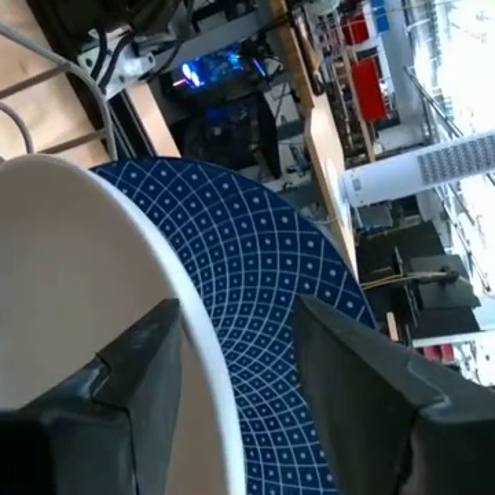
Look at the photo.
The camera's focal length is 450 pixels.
Counting only the direction the gripper points, the blue plate seen at column 261, row 259 is ahead of the jaw tips by 9.2 cm.
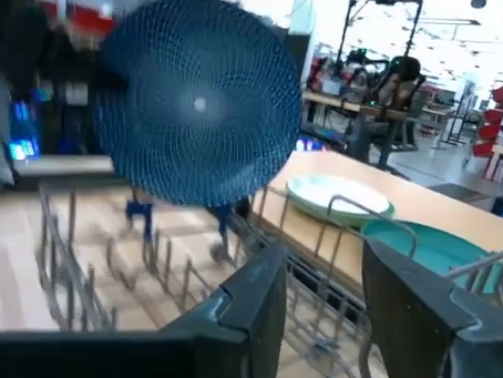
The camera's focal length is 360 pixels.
Counting only the direction the gripper points, the patterned blue round plate seen at column 196, row 131 is ahead of the jaw tips by 29.9 cm.
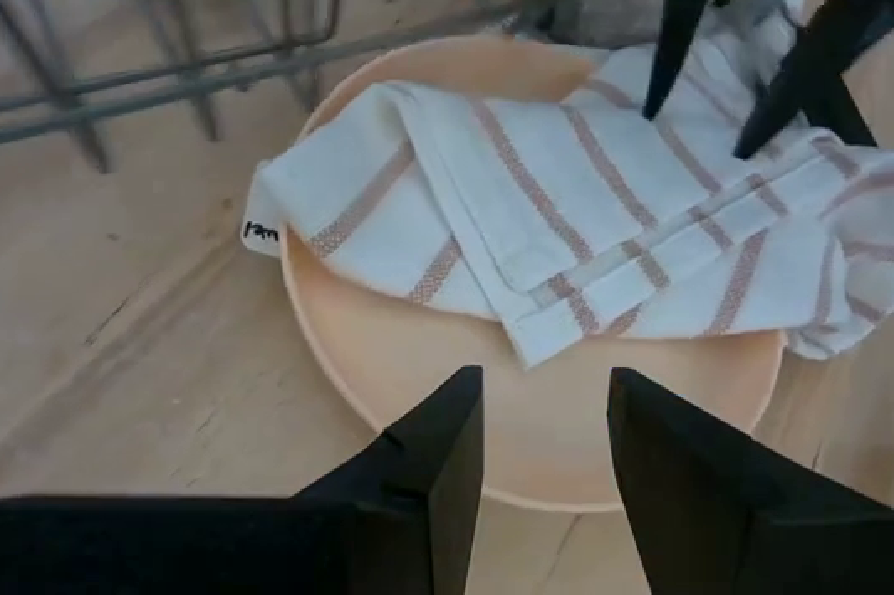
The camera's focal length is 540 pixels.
Counting only the direction the gripper points, the small white label seen at column 260, row 227 is ahead of the jaw tips by 9.1 cm.
